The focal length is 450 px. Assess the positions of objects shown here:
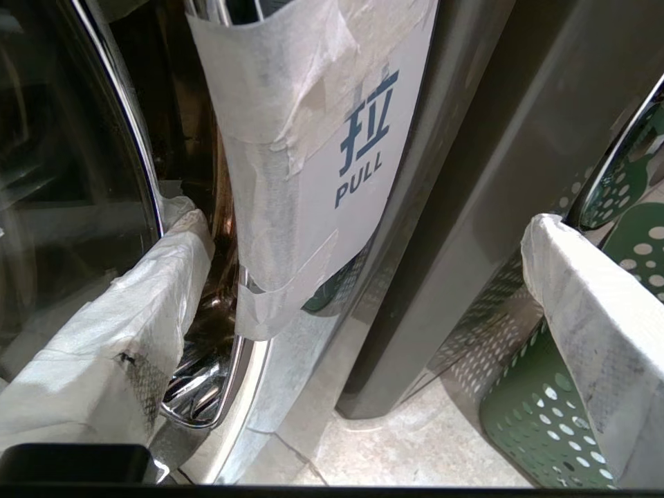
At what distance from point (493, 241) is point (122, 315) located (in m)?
0.274

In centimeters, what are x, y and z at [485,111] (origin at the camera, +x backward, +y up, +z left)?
(-21.2, 6.4, -7.1)

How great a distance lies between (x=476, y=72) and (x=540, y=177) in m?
0.107

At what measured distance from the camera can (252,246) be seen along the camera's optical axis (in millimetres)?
116

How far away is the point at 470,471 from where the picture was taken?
617 millimetres

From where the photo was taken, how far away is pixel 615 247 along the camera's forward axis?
577 mm

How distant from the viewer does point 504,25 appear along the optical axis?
182 mm

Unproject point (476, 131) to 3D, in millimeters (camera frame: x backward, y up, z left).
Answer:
(-221, 57, -69)

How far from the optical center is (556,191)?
1.010 feet

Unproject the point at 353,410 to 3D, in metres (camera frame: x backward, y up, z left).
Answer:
(-0.535, -0.191, -0.024)

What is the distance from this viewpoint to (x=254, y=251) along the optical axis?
0.117 metres

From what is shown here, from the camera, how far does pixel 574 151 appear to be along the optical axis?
0.269m

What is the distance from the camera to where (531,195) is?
28.8 centimetres

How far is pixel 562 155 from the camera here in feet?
0.874
